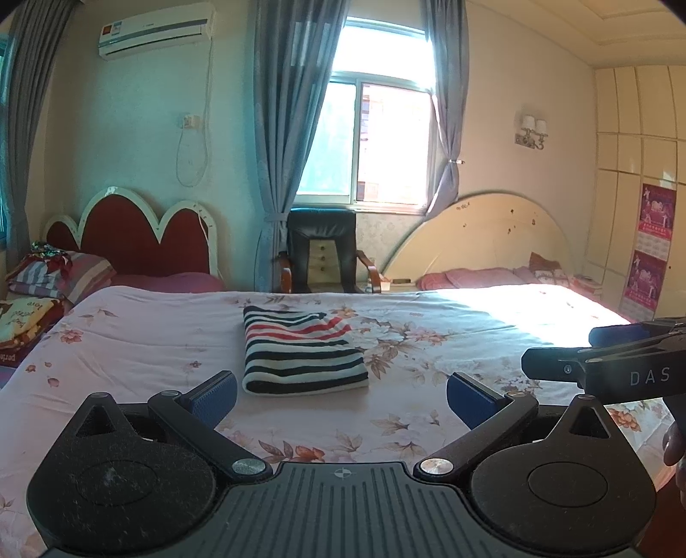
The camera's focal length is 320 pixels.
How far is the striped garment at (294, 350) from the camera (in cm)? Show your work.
Real span ≈ 21.7 cm
Edge pixels: (244, 350), (361, 352)
Apparent span = √((361 − 244)² + (352 − 350)²) = 117 px
Depth = focal length × real span ÷ apparent span = 320 × 21.7 ÷ 117 = 59.4 cm
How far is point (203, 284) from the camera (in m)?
1.812
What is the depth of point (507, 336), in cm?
77.2
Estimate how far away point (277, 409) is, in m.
0.504
